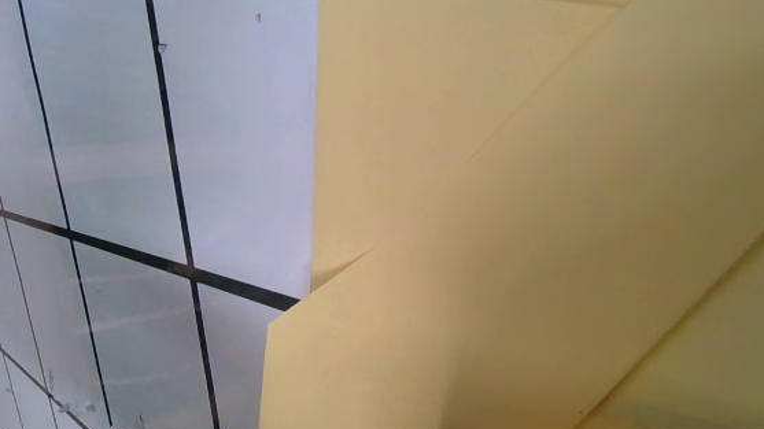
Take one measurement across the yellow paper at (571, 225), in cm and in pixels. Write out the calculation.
True size ≈ 3.3 cm
Edges: (493, 138), (666, 330)
Apparent size = sqrt((666 - 493)^2 + (330 - 138)^2) = 258 px
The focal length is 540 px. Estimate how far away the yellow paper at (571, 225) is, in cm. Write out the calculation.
Depth = focal length * true size / apparent size = 540 * 3.3 / 258 = 6.9 cm
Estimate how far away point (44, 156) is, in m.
0.207
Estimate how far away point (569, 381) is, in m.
0.074
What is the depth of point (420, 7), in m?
0.077
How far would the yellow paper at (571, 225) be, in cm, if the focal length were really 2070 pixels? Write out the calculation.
Depth = focal length * true size / apparent size = 2070 * 3.3 / 258 = 26.5 cm
